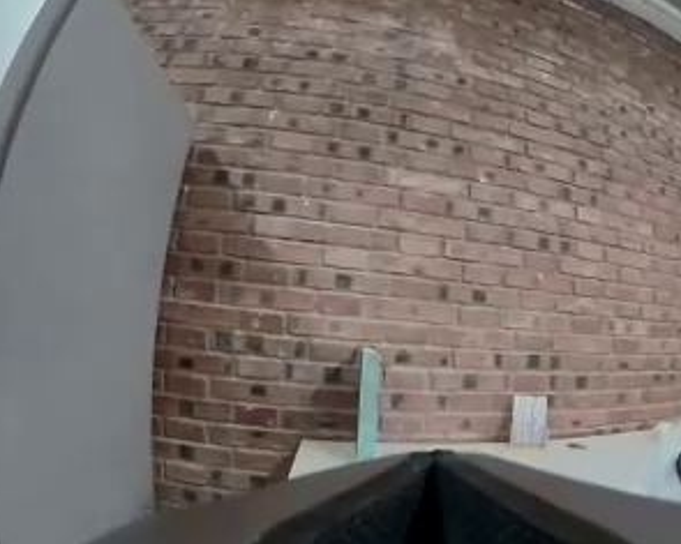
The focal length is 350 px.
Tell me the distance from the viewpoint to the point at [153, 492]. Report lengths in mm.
About 722 mm
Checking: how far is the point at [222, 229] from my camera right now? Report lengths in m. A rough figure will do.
About 0.87 m
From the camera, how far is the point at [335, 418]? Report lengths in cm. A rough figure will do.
About 82 cm
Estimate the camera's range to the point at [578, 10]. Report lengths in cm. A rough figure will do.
About 100 cm
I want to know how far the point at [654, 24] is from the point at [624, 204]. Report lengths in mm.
About 1109 mm
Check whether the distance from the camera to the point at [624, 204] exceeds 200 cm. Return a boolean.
False
